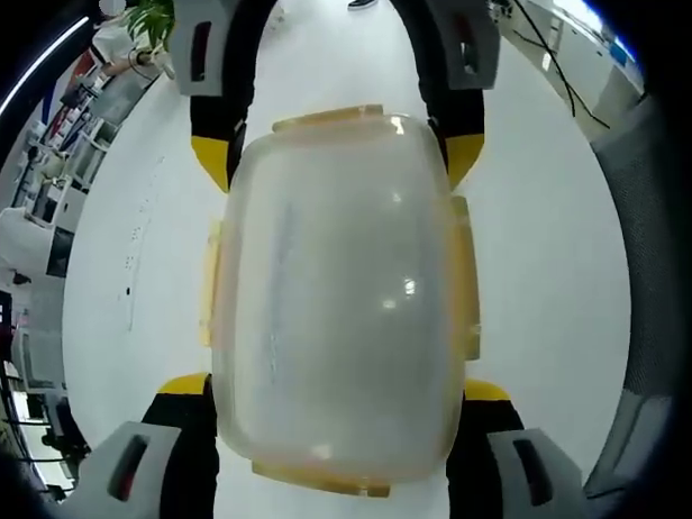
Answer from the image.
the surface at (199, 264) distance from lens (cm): 19.0
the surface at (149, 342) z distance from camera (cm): 18.5
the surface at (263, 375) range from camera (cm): 11.1
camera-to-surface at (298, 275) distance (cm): 12.7
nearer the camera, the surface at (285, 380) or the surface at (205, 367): surface at (285, 380)
